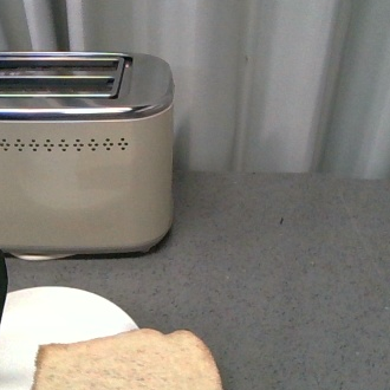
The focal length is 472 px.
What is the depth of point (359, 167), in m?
0.674
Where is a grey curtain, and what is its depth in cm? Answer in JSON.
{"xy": [305, 10], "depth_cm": 55.5}
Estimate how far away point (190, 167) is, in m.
0.684
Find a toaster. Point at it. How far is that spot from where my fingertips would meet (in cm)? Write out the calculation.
Where the fingertips would meet: pixel (188, 262), depth ≈ 10.0 cm
Toaster: pixel (51, 157), depth ≈ 43.8 cm
Ahead = object depth − fingertip depth = 43.8 − 10.0 = 33.8 cm
Right of the fingertips ≈ -10.1 cm
Down from the fingertips ≈ -2.2 cm
Distance = √(ahead² + right² + down²) = √(33.8² + (-10.1)² + (-2.2)²) = 35.3 cm
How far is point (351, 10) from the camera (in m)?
0.575
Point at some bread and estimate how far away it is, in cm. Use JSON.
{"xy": [128, 382], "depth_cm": 35.7}
